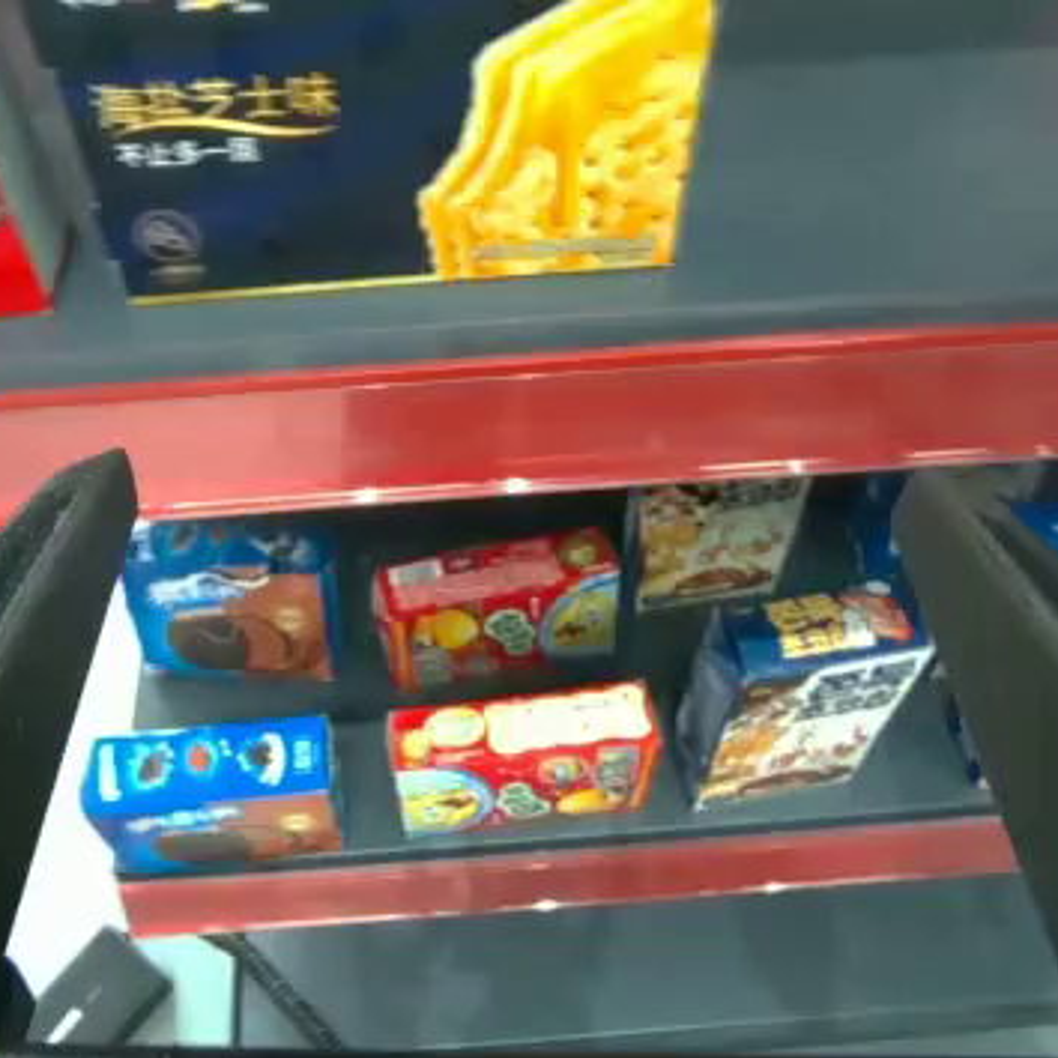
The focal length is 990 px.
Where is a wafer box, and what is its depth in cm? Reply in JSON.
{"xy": [339, 144], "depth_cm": 24.5}
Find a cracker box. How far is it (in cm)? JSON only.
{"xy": [539, 757], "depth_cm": 57.9}
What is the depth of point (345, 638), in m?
0.66
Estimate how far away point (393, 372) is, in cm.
27.1
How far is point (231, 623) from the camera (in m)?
0.64
